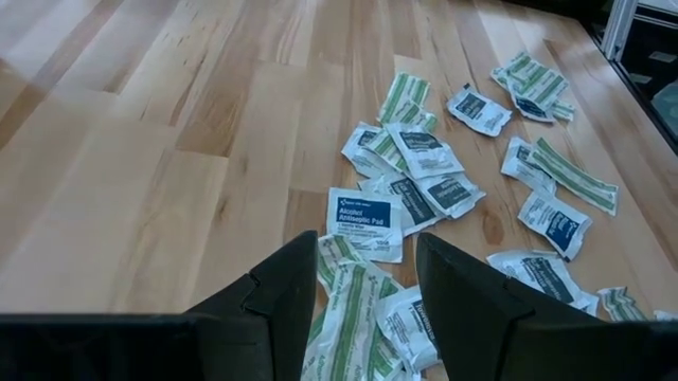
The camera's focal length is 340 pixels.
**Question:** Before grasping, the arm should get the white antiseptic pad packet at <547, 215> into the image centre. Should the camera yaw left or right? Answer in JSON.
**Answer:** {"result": "right"}

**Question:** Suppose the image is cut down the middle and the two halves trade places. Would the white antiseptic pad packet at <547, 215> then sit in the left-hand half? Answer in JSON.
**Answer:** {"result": "yes"}

